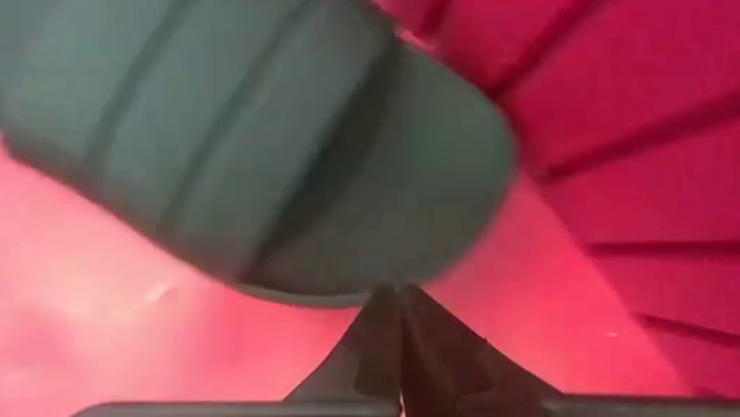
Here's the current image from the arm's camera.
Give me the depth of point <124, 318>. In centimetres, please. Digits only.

15.5

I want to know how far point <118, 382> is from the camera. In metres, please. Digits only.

0.153

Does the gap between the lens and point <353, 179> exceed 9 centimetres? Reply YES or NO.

YES.

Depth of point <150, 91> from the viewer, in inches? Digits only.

4.5

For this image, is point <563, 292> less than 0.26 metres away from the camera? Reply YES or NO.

YES.

